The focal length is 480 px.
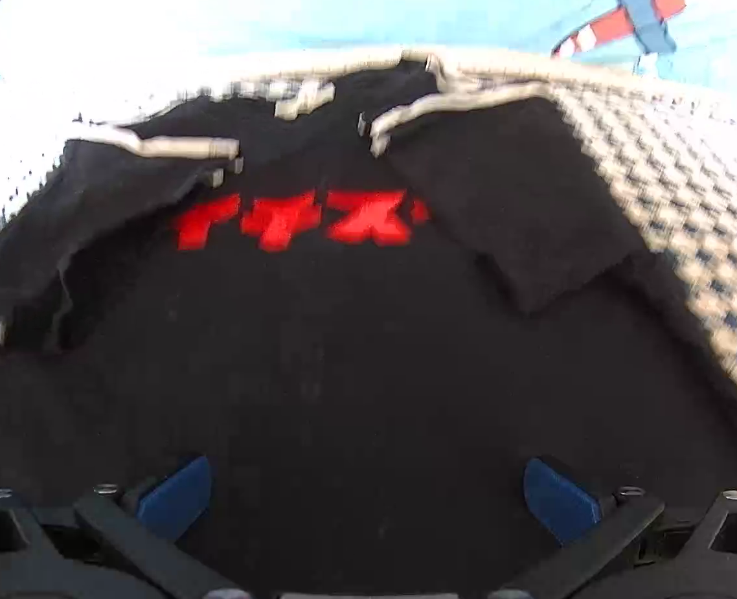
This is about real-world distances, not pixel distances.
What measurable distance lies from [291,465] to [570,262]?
0.14m

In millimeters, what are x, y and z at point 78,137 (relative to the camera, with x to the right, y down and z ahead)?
(-198, -116, 276)

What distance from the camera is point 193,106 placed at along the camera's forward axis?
292mm

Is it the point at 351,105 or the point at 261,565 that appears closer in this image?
the point at 261,565

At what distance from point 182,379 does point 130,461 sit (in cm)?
3.7

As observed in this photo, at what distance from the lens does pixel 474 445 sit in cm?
15.3

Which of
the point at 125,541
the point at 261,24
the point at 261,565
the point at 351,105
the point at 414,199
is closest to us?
the point at 125,541

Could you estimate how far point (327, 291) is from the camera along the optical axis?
0.20 metres

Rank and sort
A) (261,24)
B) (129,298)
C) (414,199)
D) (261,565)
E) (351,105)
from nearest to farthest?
(261,565) → (129,298) → (414,199) → (351,105) → (261,24)

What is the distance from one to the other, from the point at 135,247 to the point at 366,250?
0.11 m

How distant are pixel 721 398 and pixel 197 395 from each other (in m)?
0.21

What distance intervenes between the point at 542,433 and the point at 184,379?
0.425 ft

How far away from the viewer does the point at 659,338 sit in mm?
177

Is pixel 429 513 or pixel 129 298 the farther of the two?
pixel 129 298

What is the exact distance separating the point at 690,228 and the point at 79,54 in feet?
1.68

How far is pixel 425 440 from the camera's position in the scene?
0.16 m

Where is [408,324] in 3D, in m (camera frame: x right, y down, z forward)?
(0.016, 0.010, 0.188)

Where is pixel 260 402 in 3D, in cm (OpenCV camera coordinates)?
(-3.8, 3.6, 16.5)

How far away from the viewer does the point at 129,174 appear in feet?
0.74

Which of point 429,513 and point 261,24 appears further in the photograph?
point 261,24

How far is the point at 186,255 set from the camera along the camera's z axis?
21.4 cm

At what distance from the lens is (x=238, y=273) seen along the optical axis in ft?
0.68

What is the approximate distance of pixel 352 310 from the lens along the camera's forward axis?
7.63 inches
